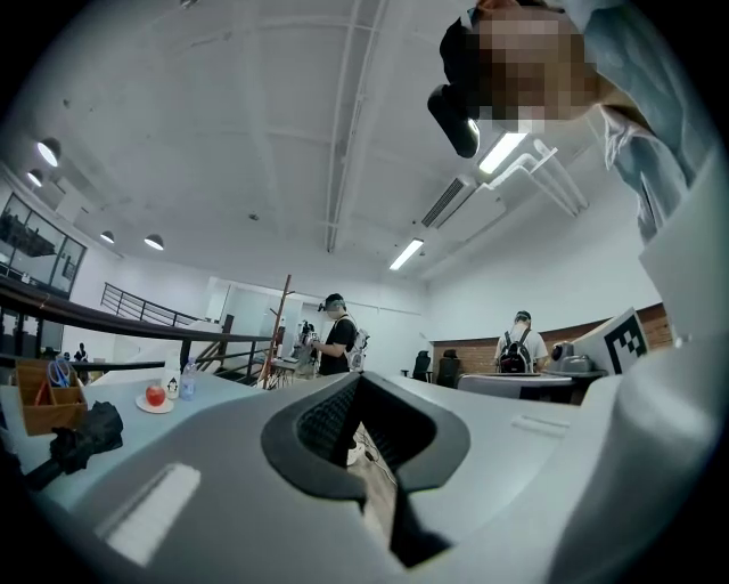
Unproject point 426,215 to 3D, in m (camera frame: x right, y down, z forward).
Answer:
(0.924, -0.986, 2.165)

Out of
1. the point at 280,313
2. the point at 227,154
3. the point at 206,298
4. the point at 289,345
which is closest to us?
the point at 280,313

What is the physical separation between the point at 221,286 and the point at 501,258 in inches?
281.06

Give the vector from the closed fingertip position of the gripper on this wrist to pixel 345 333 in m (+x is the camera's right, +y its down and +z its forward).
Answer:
(-0.127, 0.361, 1.381)

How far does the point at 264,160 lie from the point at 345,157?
1.396 m

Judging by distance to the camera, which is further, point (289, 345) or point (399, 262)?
point (289, 345)

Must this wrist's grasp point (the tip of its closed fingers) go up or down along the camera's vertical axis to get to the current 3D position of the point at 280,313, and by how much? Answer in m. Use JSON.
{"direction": "down", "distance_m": 0.191}

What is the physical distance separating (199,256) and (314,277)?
3.274 meters

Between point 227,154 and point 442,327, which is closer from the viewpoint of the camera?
point 227,154

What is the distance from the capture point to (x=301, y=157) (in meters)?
2.197

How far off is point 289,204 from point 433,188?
2721mm

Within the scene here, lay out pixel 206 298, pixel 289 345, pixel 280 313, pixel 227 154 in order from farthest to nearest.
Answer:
pixel 289 345 → pixel 206 298 → pixel 227 154 → pixel 280 313

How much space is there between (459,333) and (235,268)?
547.3 centimetres

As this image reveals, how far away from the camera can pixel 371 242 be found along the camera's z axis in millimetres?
3998

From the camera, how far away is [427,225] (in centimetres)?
229.2

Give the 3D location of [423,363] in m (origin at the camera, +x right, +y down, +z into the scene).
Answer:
(1.559, 1.861, 3.839)

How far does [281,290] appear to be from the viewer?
3.994 m

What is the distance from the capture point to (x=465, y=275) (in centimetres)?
341.4

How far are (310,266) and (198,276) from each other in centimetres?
314.6

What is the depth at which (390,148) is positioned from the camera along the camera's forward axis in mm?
1883

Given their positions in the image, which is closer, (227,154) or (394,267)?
(227,154)

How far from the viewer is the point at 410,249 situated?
9.678 ft

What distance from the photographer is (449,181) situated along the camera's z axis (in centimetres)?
212.2

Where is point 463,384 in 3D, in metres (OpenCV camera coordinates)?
(0.088, 0.083, 0.121)

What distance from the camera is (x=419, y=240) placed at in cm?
270.2

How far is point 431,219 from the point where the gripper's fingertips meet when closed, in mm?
2490

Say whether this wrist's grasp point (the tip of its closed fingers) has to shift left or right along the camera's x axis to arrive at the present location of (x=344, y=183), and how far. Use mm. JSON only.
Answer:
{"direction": "left", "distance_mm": 230}
